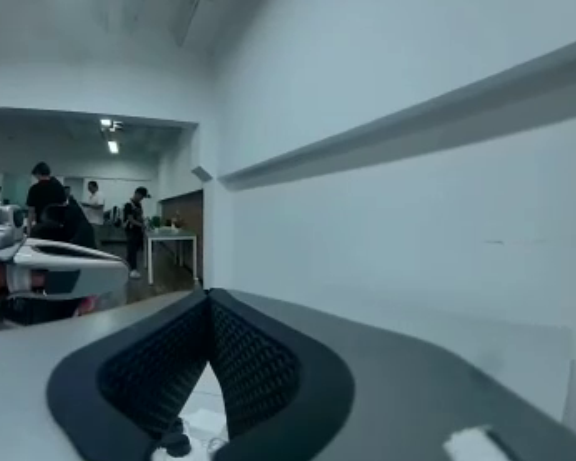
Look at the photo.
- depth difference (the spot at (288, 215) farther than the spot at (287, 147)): 0.33 metres
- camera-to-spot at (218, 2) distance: 1.80 metres
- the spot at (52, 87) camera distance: 1.58 metres
